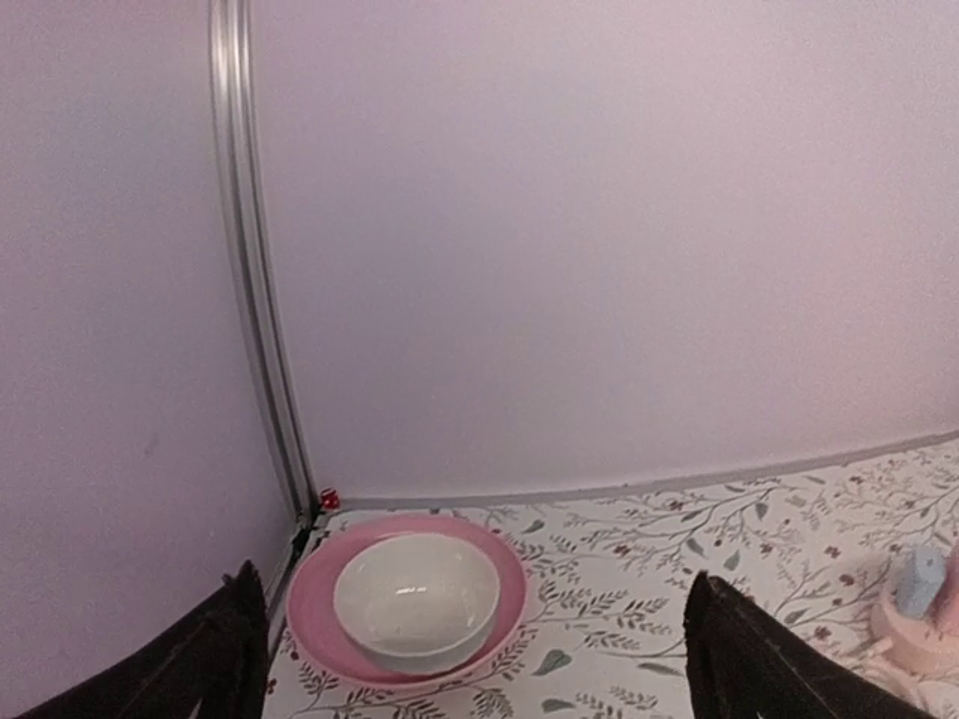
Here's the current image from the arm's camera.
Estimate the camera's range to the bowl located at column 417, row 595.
363 mm
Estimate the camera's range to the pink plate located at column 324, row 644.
333 mm
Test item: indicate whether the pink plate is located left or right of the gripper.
left
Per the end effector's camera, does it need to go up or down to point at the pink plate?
down
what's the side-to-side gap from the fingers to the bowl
46 mm left
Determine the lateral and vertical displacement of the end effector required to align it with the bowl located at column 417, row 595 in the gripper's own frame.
46 mm left; 238 mm down
